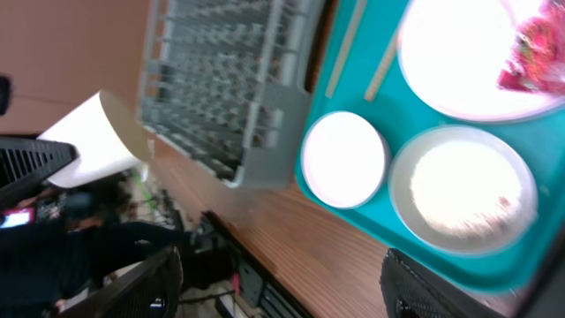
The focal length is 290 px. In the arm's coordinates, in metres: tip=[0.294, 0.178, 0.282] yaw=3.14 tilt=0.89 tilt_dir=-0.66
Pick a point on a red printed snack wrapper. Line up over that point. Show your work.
Red printed snack wrapper: pixel (532, 73)
Spot straight below the gripper: (471, 205)
Error right in the image ≈ 0.053 m
Error up in the image ≈ 0.124 m
Image right, in the arm's axes = (cos(yaw), sin(yaw)) = (cos(3.14), sin(3.14)) = (-1.000, 0.002)
Image up, in the arm's axes = (-sin(yaw), cos(yaw)) = (-0.002, -1.000)
Move = error right × image right + error up × image up = 0.053 × (-1.000, 0.002) + 0.124 × (-0.002, -1.000) = (-0.053, -0.124) m
New position = tip + move = (0.294, 0.178) + (-0.053, -0.124) = (0.241, 0.054) m
Length of the move = √((-0.053)² + (-0.124)²) = 0.135 m
Lined up to begin with (within 0.02 m)? 0.135 ≥ 0.02, so no
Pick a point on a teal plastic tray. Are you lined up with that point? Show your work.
Teal plastic tray: pixel (497, 272)
Spot straight below the gripper: (471, 205)
Error right in the image ≈ 0.018 m
Error up in the image ≈ -0.065 m
Image right, in the arm's axes = (cos(yaw), sin(yaw)) = (cos(3.14), sin(3.14)) = (-1.000, 0.002)
Image up, in the arm's axes = (-sin(yaw), cos(yaw)) = (-0.002, -1.000)
Move = error right × image right + error up × image up = 0.018 × (-1.000, 0.002) + (-0.065) × (-0.002, -1.000) = (-0.018, 0.065) m
New position = tip + move = (0.294, 0.178) + (-0.018, 0.065) = (0.276, 0.243) m
Length of the move = √((-0.018)² + 0.065²) = 0.067 m
Lined up (within 0.02 m)? 0.067 ≥ 0.02, so no
